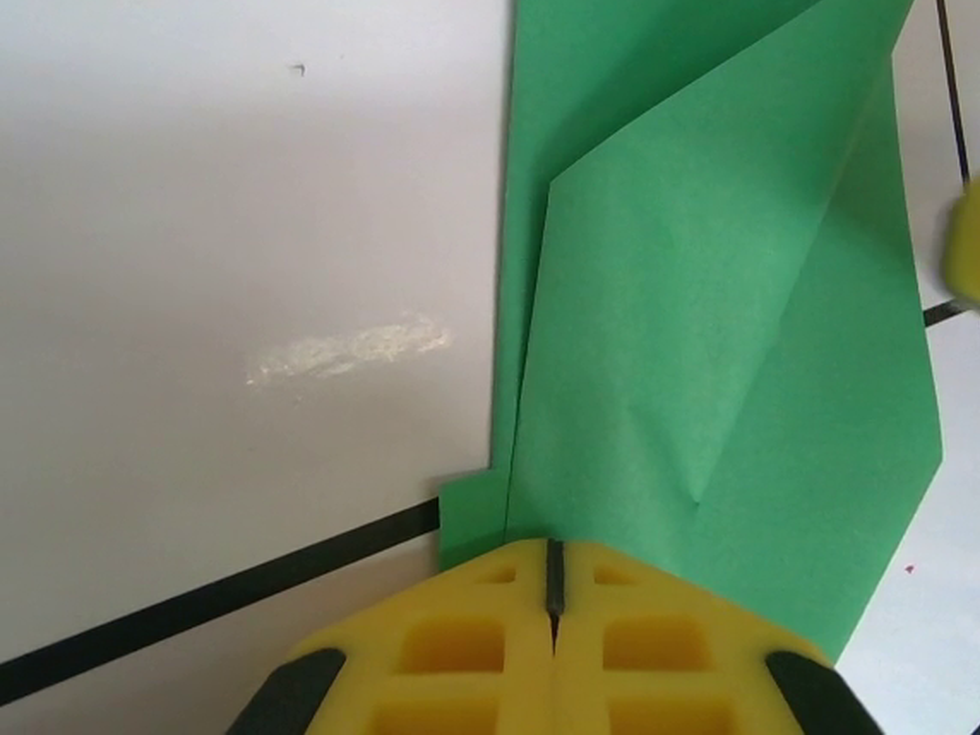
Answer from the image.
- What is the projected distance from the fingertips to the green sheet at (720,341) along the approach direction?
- About 3.0 centimetres, forward only.
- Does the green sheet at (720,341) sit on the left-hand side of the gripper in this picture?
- no
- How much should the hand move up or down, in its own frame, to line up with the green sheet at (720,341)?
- Move 2.1 centimetres up.
